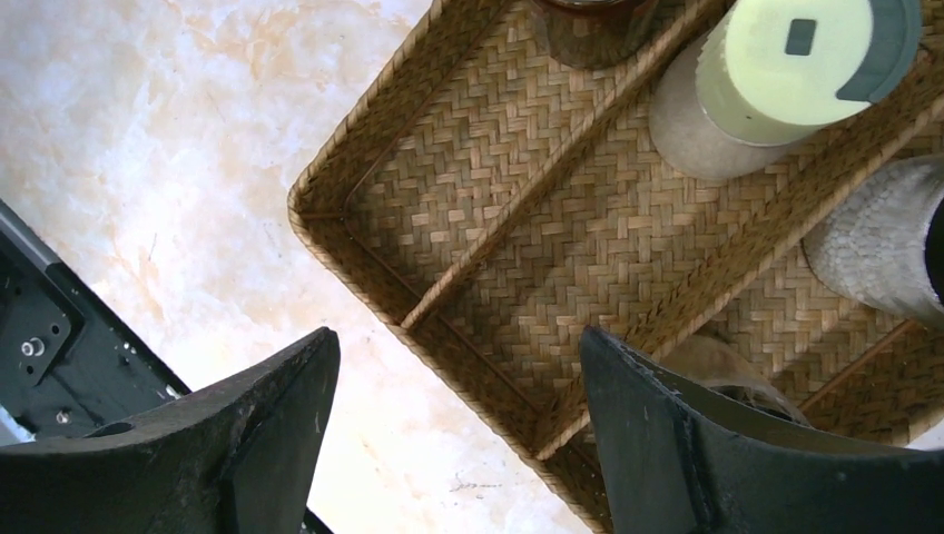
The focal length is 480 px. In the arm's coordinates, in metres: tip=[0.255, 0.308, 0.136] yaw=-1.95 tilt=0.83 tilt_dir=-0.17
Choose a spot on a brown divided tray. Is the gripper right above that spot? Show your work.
Brown divided tray: pixel (522, 139)
Spot straight below the gripper: (510, 294)
Error right in the image ≈ 0.006 m
Error up in the image ≈ 0.083 m
Image right, in the arm's axes = (cos(yaw), sin(yaw)) = (cos(-1.95), sin(-1.95)) = (-0.370, -0.929)
Image up, in the arm's axes = (-sin(yaw), cos(yaw)) = (0.929, -0.370)
Move = error right · image right + error up · image up = 0.006 · (-0.370, -0.929) + 0.083 · (0.929, -0.370) = (0.075, -0.036) m
Goal = tip + move = (0.255, 0.308) + (0.075, -0.036) = (0.330, 0.272) m
Distance to move = √(0.075² + (-0.036)²) = 0.083 m
Lined up (within 0.02 m)? 0.083 ≥ 0.02, so no
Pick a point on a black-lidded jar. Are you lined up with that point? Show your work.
Black-lidded jar: pixel (591, 32)
Spot straight below the gripper: (510, 294)
Error right in the image ≈ 0.038 m
Error up in the image ≈ 0.112 m
Image right, in the arm's axes = (cos(yaw), sin(yaw)) = (cos(-1.95), sin(-1.95)) = (-0.370, -0.929)
Image up, in the arm's axes = (-sin(yaw), cos(yaw)) = (0.929, -0.370)
Move = error right · image right + error up · image up = 0.038 · (-0.370, -0.929) + 0.112 · (0.929, -0.370) = (0.090, -0.077) m
Goal = tip + move = (0.255, 0.308) + (0.090, -0.077) = (0.345, 0.231) m
Distance to move = √(0.090² + (-0.077)²) = 0.118 m
Lined up (within 0.02 m)? 0.118 ≥ 0.02, so no
